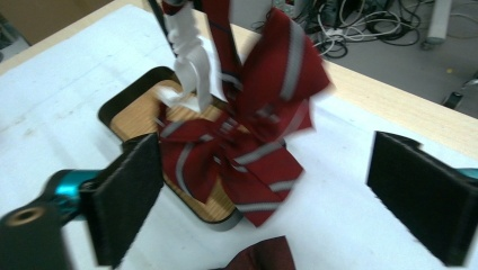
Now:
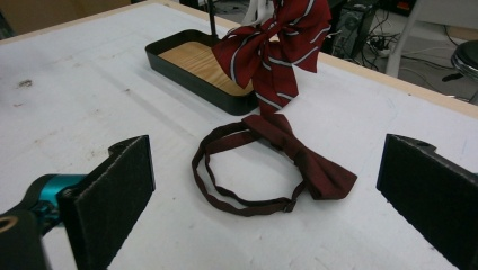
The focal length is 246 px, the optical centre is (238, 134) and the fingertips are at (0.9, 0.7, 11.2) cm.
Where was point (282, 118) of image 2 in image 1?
[279, 249]
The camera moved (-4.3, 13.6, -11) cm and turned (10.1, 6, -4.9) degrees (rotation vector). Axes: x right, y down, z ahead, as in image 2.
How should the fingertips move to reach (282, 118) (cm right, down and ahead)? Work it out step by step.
Same point in image 1: (279, 249)
Lens distortion: small
Corrected for the turn = (279, 249) rotated by (-10.1, -6, 4.9) degrees = (243, 308)
Shift in y = 308 - 118 = 190 px
Pixels from centre = 308 - 134 = 174 px
Depth = (focal length * move down - pixels from centre * move ahead) / shift = (246 * 13.6 - 174 * (-11)) / 190 = (3345.6 - (-1914)) / 190 = 5259.6 / 190 = 27.7 cm
Right of the camera = (x - centre x) * depth / focal length = (282 - 238) * 27.7 / 246 = 5.0 cm
Down from the camera = (y - centre y) * depth / focal length = (118 - 134) * 27.7 / 246 = -1.8 cm
Offset = (right, down, depth) - fingertips = (5.0, -1.8, 27.7) - (0.9, 0.7, 11.2) = (4.1, -2.5, 16.5) cm
Between the fingers? no
